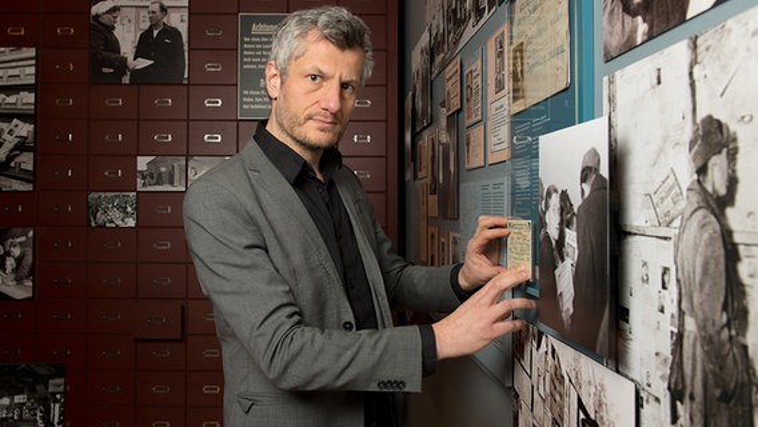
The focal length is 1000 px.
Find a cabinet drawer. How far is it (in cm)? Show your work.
Location: (63, 350)
Endpoints: (38, 344), (86, 356)
Apparent size = sqrt((86 - 38)^2 + (356 - 344)^2) = 49 px
Real size: about 18.6 cm
Distance from the camera = focal length * real size / apparent size = 1000 * 18.6 / 49 = 379.6 cm
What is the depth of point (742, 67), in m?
1.40
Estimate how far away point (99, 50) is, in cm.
378.2
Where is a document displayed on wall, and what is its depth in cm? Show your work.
Location: (254, 63)
Endpoints: (250, 118), (258, 14)
Apparent size = sqrt((258 - 250)^2 + (118 - 14)^2) = 104 px
Real size: about 39.6 cm
Distance from the camera = focal length * real size / apparent size = 1000 * 39.6 / 104 = 380.8 cm
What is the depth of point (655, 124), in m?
1.53
